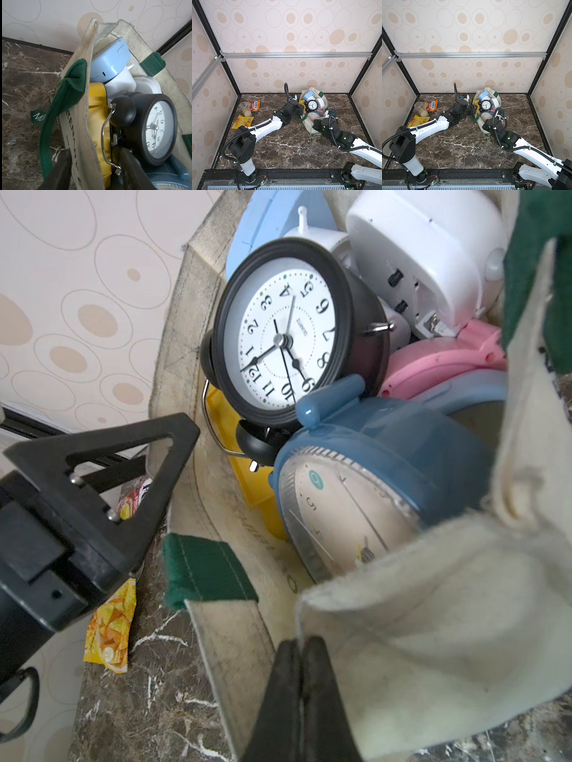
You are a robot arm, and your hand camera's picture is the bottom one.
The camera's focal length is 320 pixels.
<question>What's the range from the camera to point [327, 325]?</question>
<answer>about 14.8 cm</answer>
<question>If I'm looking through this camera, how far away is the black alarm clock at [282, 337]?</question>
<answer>about 15.9 cm</answer>
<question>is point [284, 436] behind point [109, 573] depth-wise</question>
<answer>yes</answer>
